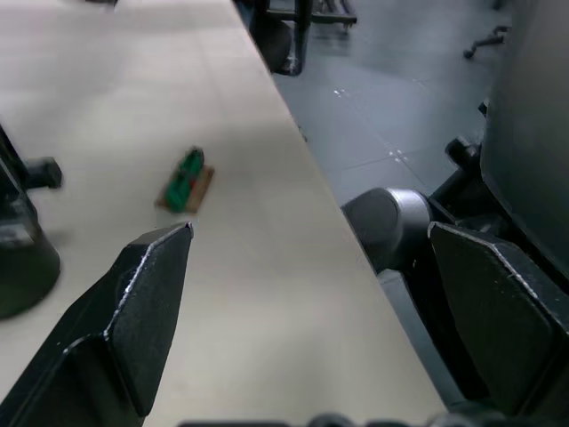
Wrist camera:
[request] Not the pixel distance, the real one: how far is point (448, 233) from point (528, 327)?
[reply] approx. 3cm
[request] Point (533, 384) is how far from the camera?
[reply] approx. 6cm
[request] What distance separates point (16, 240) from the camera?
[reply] approx. 14cm
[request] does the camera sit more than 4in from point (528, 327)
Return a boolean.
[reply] false
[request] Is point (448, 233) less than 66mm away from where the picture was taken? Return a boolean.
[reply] false
